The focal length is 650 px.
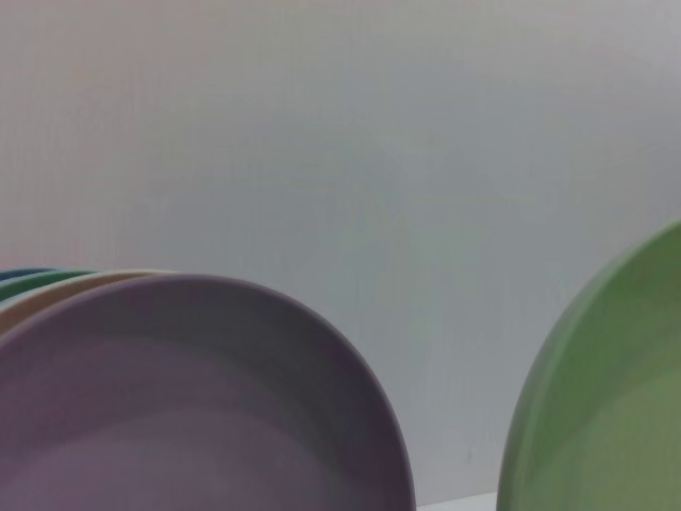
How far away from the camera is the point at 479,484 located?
553mm

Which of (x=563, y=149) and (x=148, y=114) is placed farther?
(x=563, y=149)

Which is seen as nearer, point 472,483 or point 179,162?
point 179,162

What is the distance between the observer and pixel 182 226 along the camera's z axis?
45.2 centimetres

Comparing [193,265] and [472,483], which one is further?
[472,483]

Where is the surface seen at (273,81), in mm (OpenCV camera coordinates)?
(-43, -128, 470)

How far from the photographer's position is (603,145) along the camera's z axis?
556mm

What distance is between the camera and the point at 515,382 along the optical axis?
55.4 centimetres

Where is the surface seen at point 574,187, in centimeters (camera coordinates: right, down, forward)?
(20.2, -5.9, 54.9)

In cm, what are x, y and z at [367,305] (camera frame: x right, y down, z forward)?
(2.6, 3.6, 50.0)

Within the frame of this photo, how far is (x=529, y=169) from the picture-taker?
0.535m

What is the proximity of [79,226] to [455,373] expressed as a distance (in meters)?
0.308

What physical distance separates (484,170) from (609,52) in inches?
6.05

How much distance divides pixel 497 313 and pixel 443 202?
0.105 meters

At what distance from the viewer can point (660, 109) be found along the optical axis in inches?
22.50

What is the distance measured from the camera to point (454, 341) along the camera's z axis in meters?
0.527

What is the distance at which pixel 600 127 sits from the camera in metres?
0.553

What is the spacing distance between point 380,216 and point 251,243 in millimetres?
103

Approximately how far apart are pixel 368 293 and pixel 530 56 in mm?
234

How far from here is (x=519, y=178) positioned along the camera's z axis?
533 millimetres

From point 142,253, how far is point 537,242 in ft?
1.041
